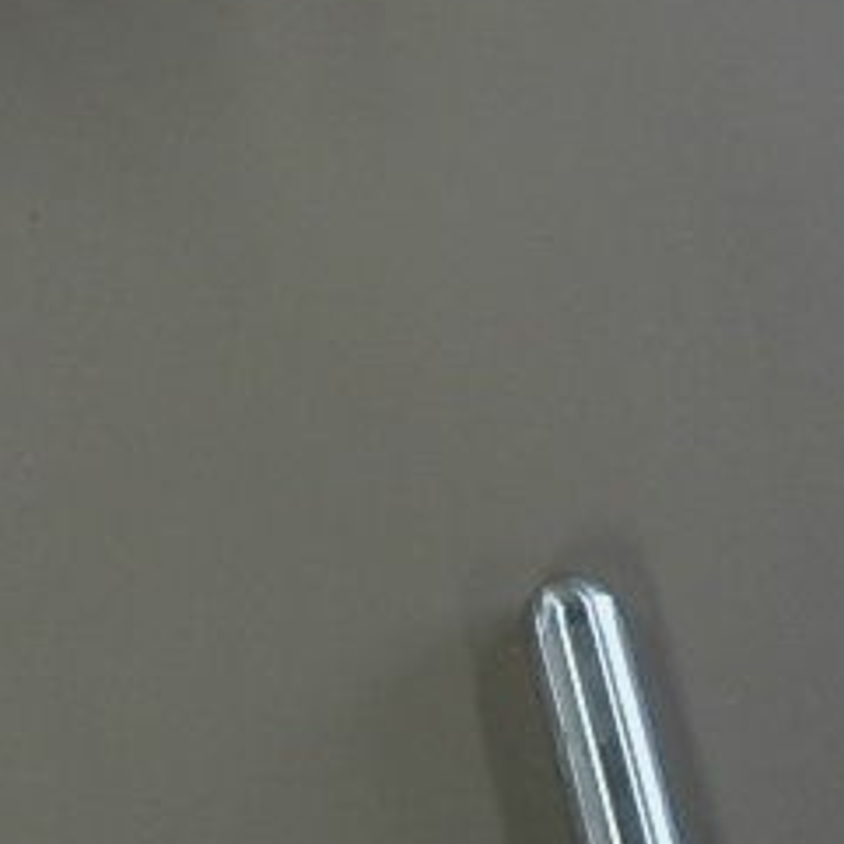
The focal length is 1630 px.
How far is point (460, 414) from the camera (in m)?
0.41
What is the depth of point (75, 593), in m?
0.39
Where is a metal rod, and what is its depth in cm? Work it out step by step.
Location: (611, 768)
Endpoints: (578, 826), (666, 803)
Size in the image = sqrt((666 - 578)**2 + (826 - 803)**2) = 91 px
Real size ~ 2.1 cm
Distance = focal length * real size / size in the image = 1630 * 2.1 / 91 = 37.6 cm
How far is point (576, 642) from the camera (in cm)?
38.7
